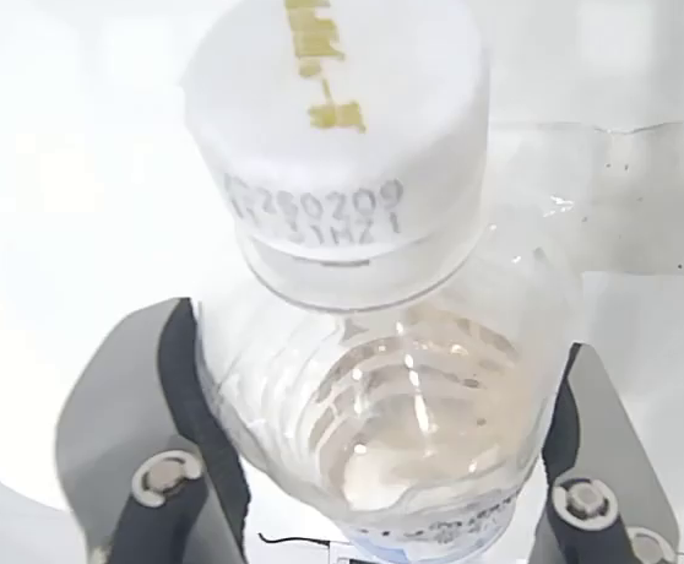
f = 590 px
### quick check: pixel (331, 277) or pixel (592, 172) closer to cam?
Pixel (331, 277), it seems.

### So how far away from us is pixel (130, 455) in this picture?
About 96 mm from the camera.

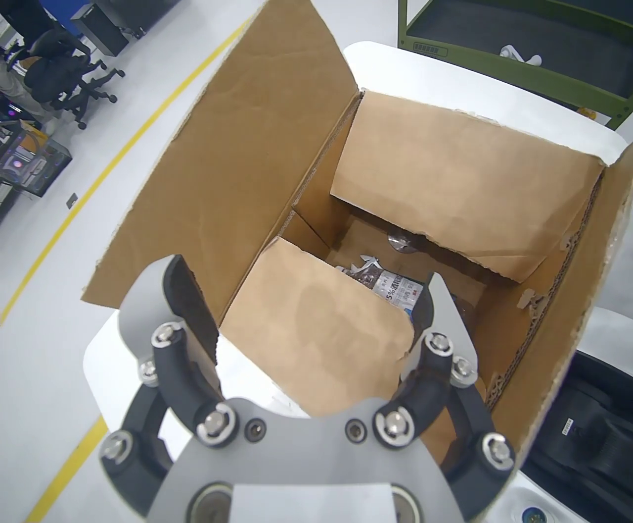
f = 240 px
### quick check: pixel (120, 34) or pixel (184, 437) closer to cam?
Pixel (184, 437), it seems.

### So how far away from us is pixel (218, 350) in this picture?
About 414 mm from the camera.

